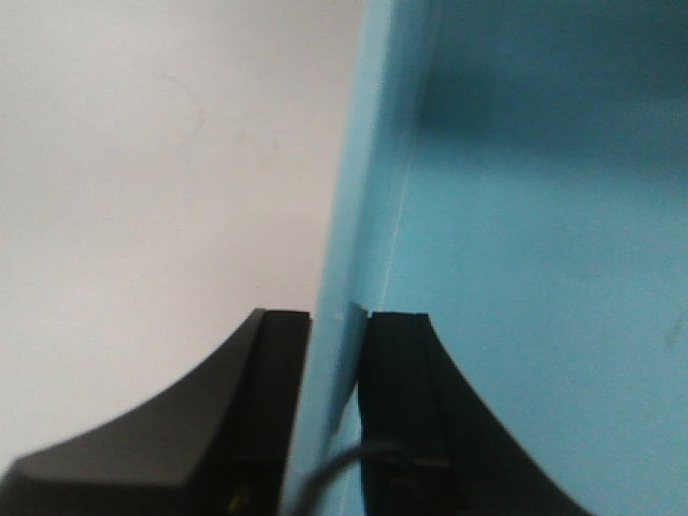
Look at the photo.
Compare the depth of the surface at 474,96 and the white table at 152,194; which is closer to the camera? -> The surface at 474,96 is nearer.
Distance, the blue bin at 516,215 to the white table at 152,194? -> approx 15.9cm
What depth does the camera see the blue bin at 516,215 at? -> 19.6cm or so.
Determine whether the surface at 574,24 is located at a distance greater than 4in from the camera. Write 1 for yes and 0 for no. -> 1
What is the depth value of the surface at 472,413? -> Close to 8.2cm.
